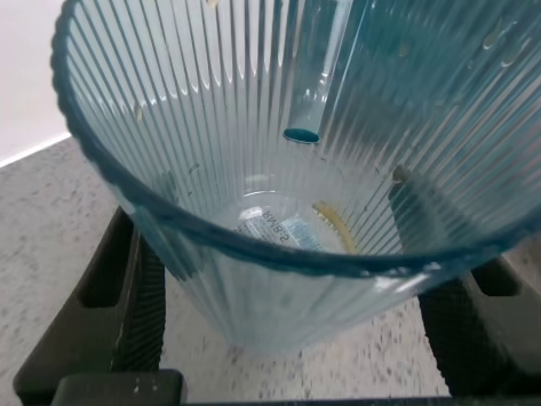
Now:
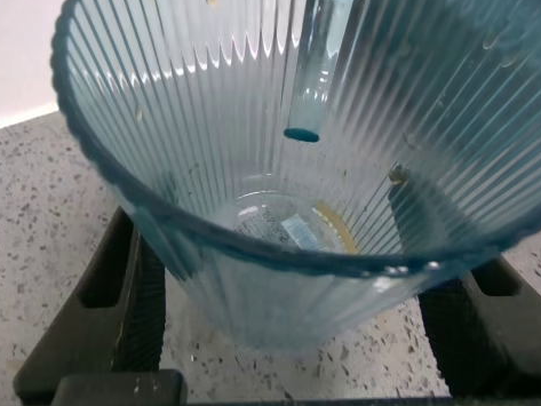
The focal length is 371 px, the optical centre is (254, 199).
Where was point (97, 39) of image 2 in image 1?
on the gripper
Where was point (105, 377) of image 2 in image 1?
on the gripper
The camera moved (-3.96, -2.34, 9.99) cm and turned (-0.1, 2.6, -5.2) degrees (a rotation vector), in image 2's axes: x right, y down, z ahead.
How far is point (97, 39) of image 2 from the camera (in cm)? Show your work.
Match in image 1: it moves with the camera, so can't triangulate
Estimated depth ≈ 8.0 cm
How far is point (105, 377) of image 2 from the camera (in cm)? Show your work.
Match in image 1: it moves with the camera, so can't triangulate
Estimated depth ≈ 6.1 cm
